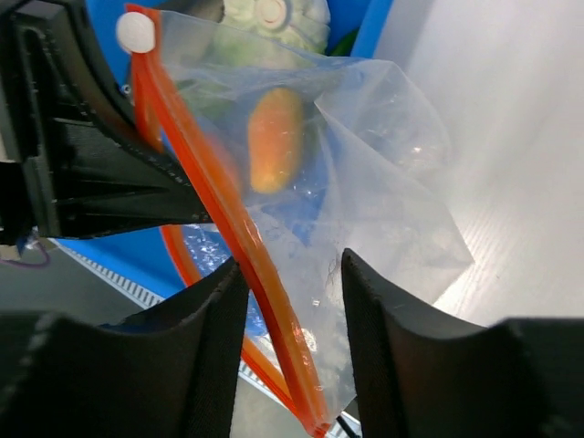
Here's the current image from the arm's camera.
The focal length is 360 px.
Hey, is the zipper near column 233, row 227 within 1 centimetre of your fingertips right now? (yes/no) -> No.
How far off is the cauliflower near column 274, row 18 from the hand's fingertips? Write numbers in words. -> Thirty centimetres.
